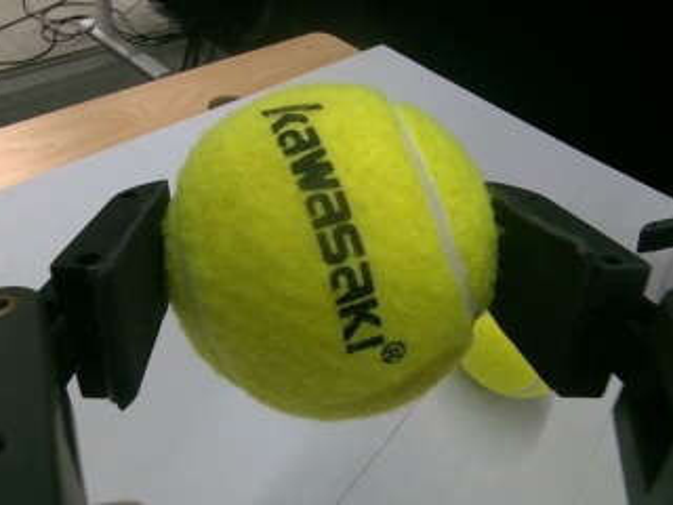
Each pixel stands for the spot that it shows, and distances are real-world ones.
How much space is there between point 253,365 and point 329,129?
1.41 inches

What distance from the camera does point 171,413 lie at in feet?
0.758

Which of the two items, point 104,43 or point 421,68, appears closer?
point 421,68

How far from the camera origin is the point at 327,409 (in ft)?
0.234

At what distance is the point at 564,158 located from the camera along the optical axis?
20.41 inches

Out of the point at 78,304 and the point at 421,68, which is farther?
the point at 421,68

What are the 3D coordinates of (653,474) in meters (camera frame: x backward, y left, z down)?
(-0.068, -0.044, 0.031)

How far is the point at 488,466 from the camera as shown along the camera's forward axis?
0.844 feet

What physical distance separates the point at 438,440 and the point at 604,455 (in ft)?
0.338

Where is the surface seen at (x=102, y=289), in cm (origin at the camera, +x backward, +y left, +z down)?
(-6.6, 3.6, 0.6)

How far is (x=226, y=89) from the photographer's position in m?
0.504

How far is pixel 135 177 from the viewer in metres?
0.343

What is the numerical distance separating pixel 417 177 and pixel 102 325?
5.3 cm

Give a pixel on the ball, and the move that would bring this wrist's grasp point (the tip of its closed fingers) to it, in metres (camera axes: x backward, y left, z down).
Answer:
[327, 253], offset (0.048, -0.004, 0.005)

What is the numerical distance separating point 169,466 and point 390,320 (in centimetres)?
20.0

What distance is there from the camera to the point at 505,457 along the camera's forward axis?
26.3 cm

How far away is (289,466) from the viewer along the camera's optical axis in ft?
0.752

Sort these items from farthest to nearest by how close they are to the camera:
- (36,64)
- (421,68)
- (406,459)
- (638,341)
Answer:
(36,64), (421,68), (406,459), (638,341)
